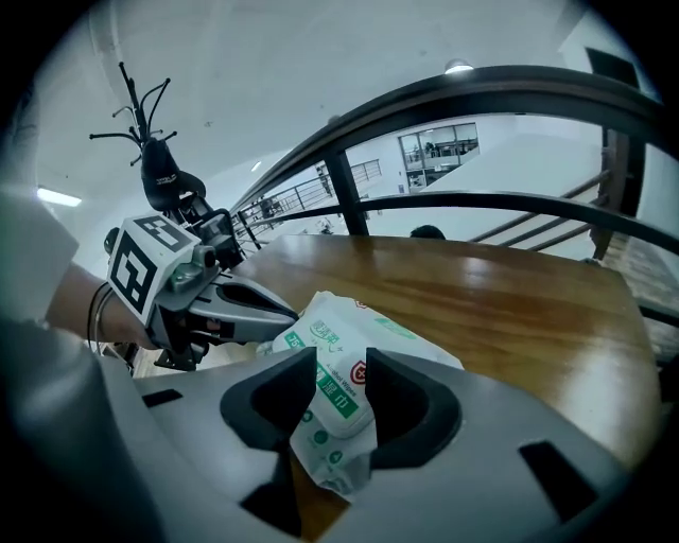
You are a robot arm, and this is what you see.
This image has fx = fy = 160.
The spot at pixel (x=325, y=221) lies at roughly 4870 mm from the camera.
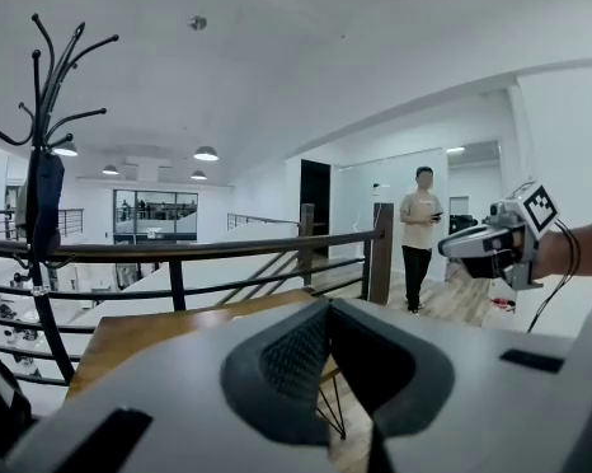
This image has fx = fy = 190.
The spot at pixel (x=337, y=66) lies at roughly 1848 mm from the camera.
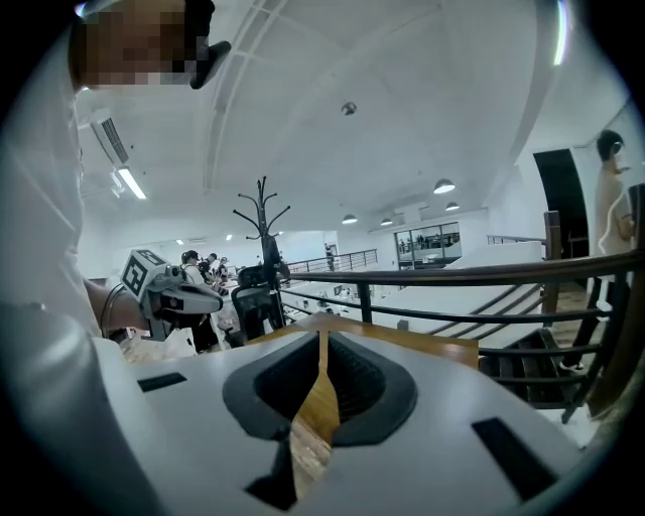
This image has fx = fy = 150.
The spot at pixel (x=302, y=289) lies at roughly 5156 mm from the camera.
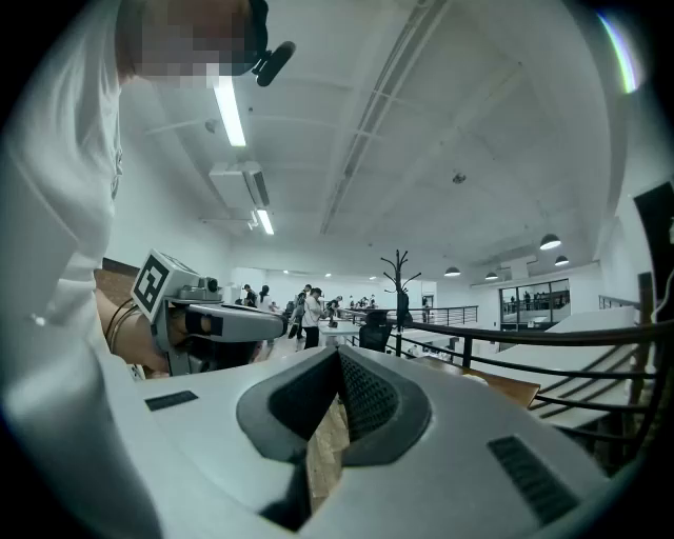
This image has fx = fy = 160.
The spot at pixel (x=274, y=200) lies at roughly 3314 mm from the camera.
